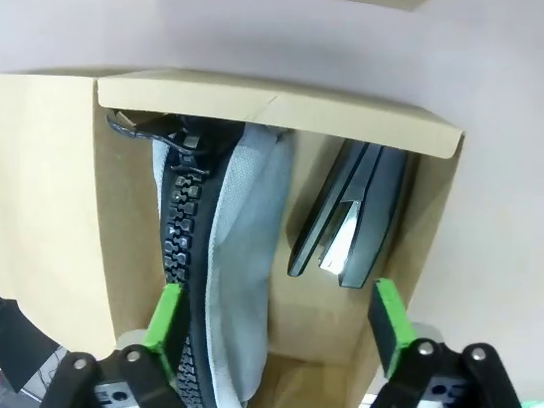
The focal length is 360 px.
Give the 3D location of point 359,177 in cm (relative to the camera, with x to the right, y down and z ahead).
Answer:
(5.6, -1.7, 22.2)

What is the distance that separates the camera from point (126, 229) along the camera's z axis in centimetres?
23.5

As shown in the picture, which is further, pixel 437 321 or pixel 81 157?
pixel 437 321

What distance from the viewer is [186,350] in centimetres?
19.0

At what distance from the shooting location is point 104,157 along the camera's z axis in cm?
19.6

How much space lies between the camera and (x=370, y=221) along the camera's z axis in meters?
0.228

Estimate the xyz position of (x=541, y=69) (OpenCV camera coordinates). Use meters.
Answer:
(0.193, -0.095, 0.192)

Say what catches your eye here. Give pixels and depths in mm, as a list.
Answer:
- pencil pouch [247, 255]: 212 mm

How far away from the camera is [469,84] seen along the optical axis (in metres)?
0.209

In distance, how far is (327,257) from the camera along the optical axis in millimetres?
249

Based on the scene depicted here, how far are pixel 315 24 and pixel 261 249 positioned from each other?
0.502 feet

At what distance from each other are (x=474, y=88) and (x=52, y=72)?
0.341 m

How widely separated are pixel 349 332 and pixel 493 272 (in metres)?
0.136

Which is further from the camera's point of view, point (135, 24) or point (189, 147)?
point (135, 24)

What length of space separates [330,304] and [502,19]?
0.259 metres

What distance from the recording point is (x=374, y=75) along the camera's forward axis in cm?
22.1

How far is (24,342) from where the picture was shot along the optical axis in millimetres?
1570

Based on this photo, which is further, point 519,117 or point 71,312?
point 71,312
